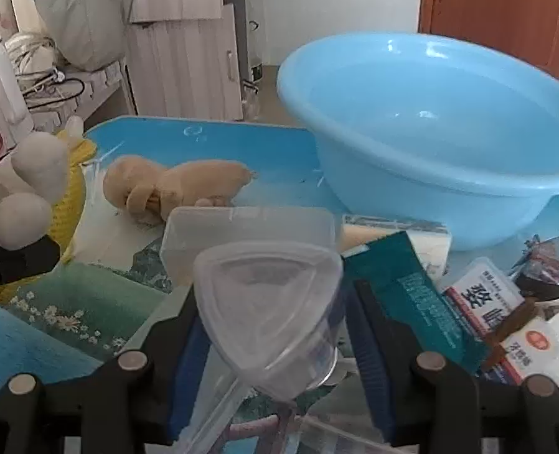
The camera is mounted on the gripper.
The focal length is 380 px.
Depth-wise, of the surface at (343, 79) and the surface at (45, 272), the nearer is the surface at (45, 272).
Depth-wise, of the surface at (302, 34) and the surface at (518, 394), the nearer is the surface at (518, 394).
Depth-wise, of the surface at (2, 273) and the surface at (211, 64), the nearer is the surface at (2, 273).
